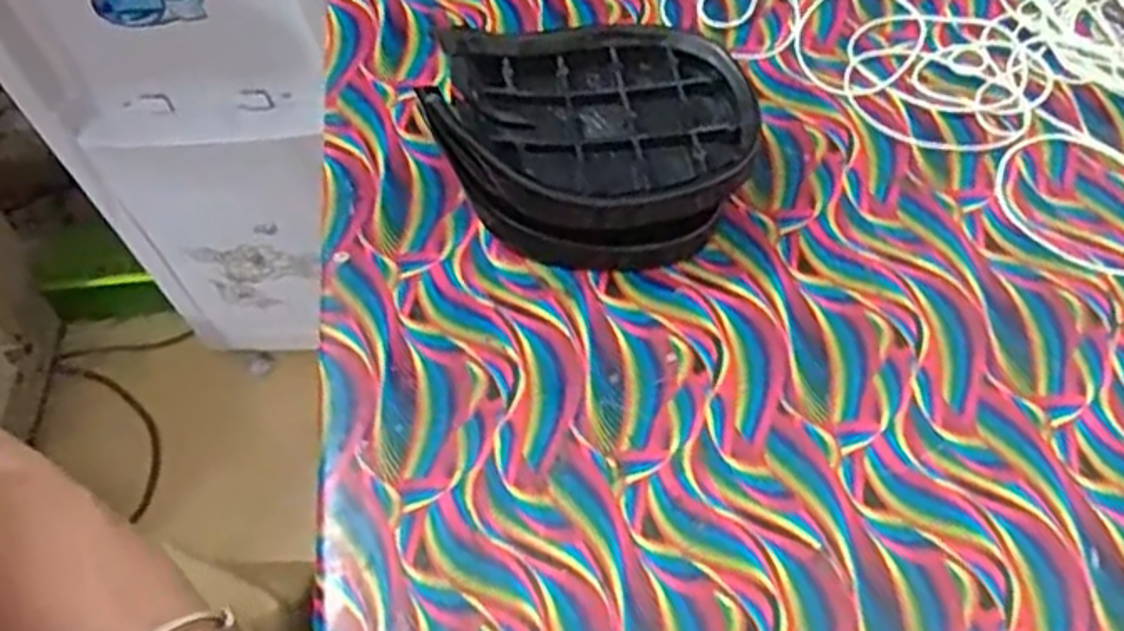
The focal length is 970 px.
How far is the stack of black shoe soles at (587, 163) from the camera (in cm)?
40.6
